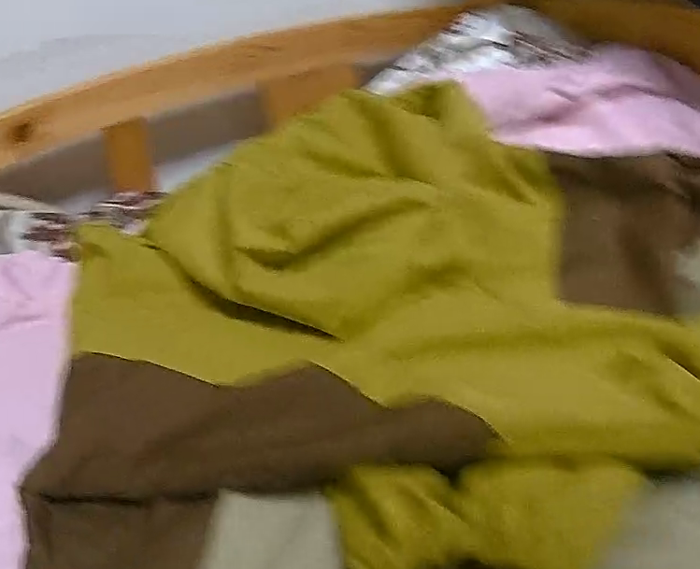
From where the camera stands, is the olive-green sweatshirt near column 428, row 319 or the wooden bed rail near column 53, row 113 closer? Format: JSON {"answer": "olive-green sweatshirt"}
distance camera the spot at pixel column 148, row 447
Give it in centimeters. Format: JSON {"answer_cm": 36.2}
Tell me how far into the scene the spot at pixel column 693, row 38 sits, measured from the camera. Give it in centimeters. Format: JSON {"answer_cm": 68.4}
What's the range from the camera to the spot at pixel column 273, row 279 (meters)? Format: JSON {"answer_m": 0.464}
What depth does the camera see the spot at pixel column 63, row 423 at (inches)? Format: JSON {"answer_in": 15.5}
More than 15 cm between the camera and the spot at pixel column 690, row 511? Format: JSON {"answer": true}
